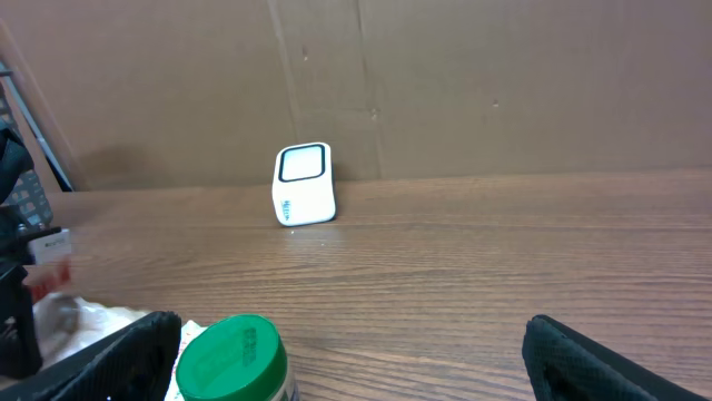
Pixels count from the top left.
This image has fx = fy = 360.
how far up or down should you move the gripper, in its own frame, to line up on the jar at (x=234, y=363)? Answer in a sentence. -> The up/down offset of the jar at (x=234, y=363) from the tool axis, in the tool frame, is 4.4 inches down.
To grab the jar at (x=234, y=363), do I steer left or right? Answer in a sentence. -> In this image, the jar at (x=234, y=363) sits on the gripper's left.
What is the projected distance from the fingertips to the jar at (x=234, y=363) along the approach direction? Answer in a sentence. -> Along where the gripper points, the separation between its tips and the jar at (x=234, y=363) is 3.4 inches.
